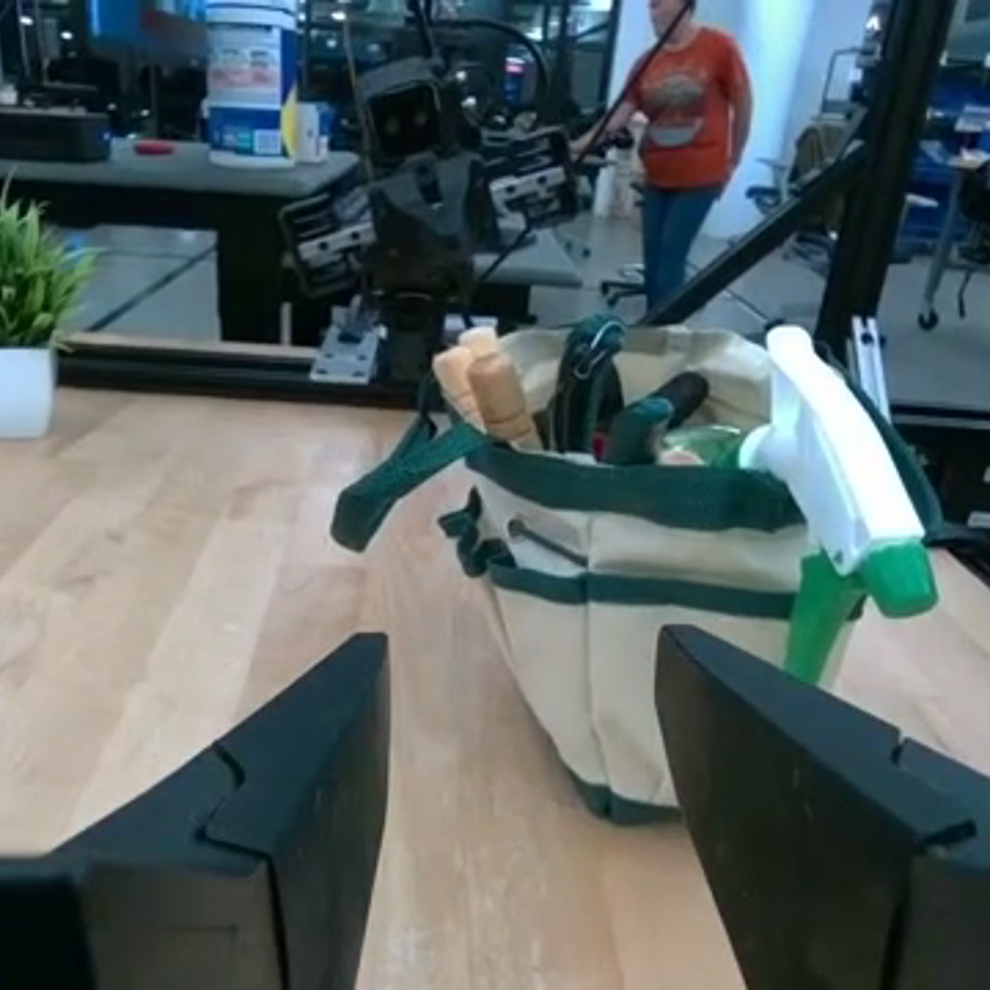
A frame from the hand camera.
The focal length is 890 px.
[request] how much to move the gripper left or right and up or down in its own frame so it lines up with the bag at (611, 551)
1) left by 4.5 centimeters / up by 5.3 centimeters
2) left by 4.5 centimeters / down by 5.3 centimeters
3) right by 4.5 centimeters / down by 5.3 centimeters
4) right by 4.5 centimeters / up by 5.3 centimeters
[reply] 3)
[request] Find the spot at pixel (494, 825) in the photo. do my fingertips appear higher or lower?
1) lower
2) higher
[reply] 2)
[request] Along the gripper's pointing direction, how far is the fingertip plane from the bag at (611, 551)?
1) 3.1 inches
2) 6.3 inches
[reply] 2)
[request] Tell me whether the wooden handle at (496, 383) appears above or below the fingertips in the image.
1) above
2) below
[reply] 1)
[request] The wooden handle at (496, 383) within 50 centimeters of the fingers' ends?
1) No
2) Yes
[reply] 2)
